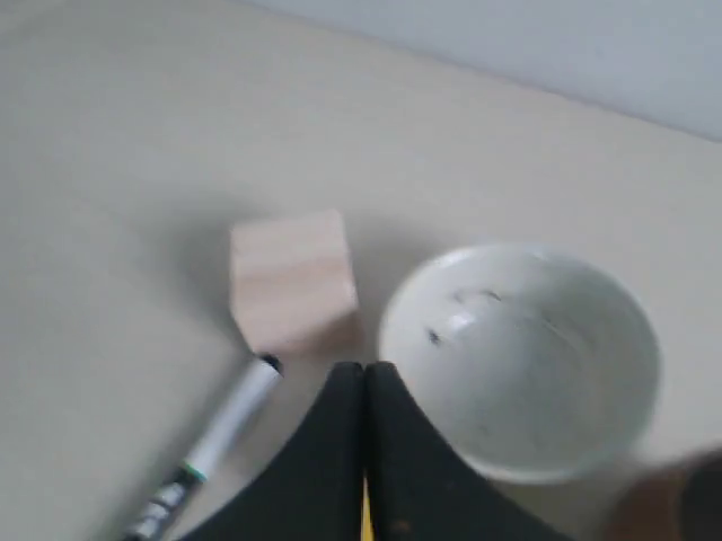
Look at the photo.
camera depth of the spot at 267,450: 29 centimeters.
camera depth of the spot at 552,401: 28 centimeters.
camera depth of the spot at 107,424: 31 centimeters.
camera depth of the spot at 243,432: 30 centimeters.
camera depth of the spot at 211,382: 32 centimeters.
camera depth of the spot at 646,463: 28 centimeters.
